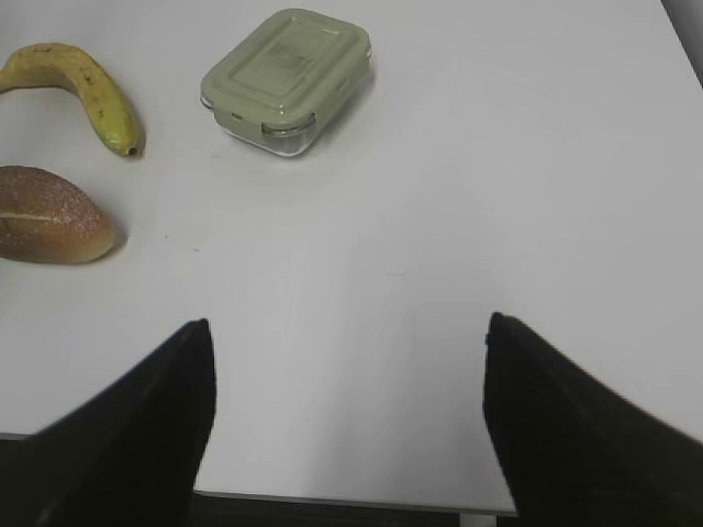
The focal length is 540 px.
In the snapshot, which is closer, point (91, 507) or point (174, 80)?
point (91, 507)

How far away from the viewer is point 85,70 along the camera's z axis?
1.539ft

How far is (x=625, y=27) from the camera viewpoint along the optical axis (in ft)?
1.765

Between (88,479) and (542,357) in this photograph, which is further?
(542,357)

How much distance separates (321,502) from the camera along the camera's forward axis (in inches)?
11.90

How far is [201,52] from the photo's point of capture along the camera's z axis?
54.0 centimetres

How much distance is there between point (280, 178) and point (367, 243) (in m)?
0.097

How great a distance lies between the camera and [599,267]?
38.2 centimetres

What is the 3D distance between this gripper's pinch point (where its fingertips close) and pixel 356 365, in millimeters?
231

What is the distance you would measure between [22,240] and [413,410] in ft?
0.914

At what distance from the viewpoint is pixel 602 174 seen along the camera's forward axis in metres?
0.431

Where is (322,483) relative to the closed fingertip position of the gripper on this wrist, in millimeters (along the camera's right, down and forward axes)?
(-17, 110, 185)

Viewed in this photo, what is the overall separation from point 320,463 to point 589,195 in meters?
0.280

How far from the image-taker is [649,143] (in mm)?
448

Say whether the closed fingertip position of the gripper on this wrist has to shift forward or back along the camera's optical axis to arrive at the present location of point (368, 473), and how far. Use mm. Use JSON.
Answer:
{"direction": "forward", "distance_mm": 187}

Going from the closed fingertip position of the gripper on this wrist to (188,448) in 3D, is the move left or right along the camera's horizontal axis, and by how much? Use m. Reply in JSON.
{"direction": "left", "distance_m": 0.030}

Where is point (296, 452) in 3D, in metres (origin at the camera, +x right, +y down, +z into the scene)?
(-0.034, 0.122, 0.316)

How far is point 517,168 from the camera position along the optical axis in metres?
0.437

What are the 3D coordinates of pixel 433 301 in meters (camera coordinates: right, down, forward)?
(0.054, 0.040, 0.370)

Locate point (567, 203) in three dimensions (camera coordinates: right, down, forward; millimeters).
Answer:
(163, -31, 415)

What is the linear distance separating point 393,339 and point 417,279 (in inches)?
1.97

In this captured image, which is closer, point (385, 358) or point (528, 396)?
point (528, 396)

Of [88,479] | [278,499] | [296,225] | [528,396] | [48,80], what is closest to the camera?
[88,479]

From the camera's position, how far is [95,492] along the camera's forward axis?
6.6cm

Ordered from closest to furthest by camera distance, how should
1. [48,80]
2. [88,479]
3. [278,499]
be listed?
[88,479] < [278,499] < [48,80]

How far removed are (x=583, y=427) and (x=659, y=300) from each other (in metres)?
0.336

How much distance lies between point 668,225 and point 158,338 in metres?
0.372
